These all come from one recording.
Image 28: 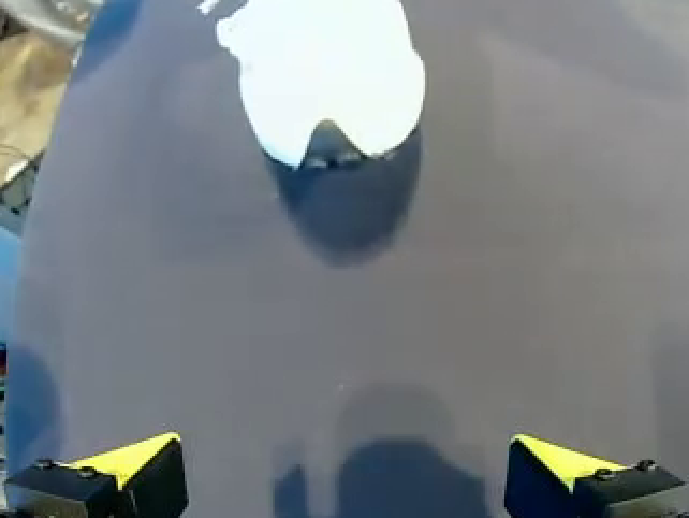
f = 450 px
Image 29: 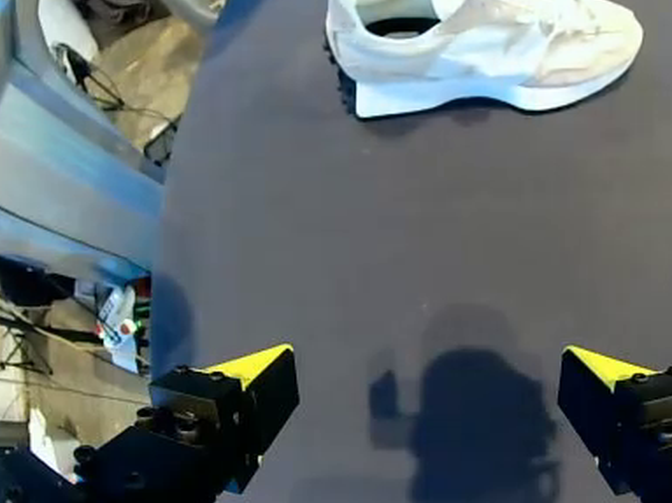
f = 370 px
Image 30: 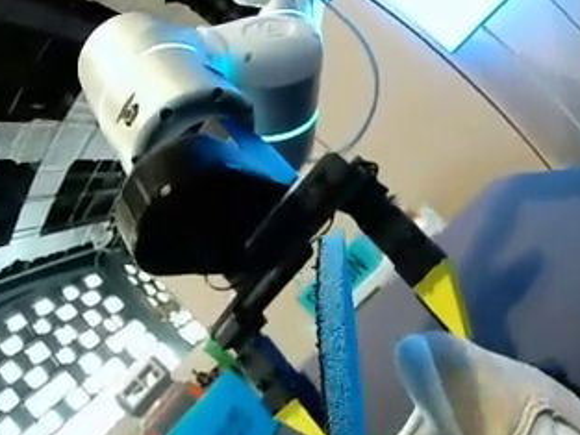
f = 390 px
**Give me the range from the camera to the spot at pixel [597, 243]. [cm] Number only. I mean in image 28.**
28.1

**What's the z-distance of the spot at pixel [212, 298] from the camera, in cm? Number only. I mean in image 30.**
268.6

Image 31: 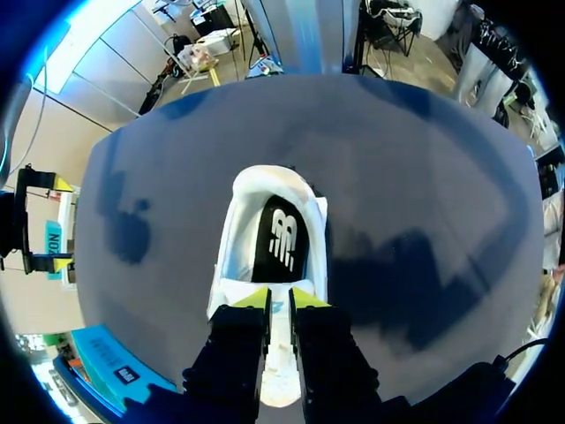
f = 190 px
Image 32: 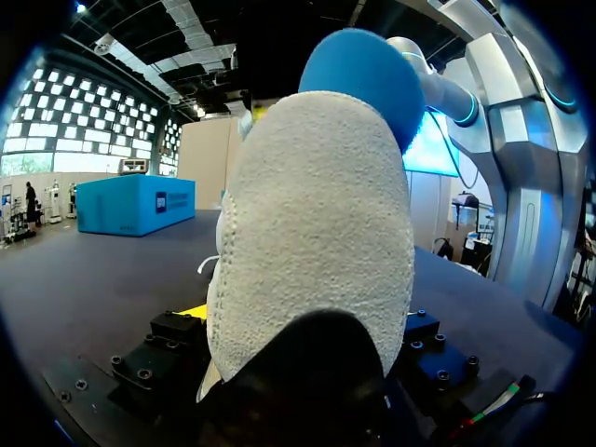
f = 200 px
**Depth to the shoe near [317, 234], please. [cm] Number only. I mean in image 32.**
5.9

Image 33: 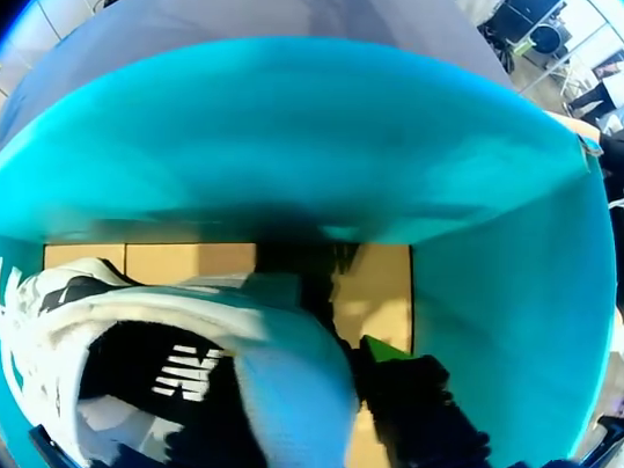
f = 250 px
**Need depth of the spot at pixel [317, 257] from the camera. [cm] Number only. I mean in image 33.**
15.8

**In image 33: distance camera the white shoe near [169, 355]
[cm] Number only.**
9.8

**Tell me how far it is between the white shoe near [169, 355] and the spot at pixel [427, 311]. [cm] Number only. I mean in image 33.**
15.0

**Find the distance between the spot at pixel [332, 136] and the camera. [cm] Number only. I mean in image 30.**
213.8

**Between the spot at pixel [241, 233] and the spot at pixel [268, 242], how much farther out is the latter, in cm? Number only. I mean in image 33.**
2.3

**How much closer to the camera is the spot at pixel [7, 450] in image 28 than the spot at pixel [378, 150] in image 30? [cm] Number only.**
177.3

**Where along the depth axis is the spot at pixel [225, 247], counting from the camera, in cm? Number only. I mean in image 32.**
6.2

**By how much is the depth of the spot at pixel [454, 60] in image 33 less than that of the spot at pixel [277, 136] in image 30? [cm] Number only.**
15.4

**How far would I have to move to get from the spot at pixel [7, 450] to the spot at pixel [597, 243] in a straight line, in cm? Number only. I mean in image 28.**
49.1

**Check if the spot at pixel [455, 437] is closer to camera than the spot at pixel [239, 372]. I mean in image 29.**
No.

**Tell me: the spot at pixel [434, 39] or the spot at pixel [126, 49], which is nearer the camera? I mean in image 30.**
spot at pixel [126, 49]

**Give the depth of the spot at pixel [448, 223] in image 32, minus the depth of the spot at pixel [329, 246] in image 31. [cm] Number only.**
206.8

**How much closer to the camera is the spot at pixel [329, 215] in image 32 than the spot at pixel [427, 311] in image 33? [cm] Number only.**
7.6

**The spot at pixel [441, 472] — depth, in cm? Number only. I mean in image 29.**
23.8

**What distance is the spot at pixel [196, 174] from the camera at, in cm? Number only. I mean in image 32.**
234.6

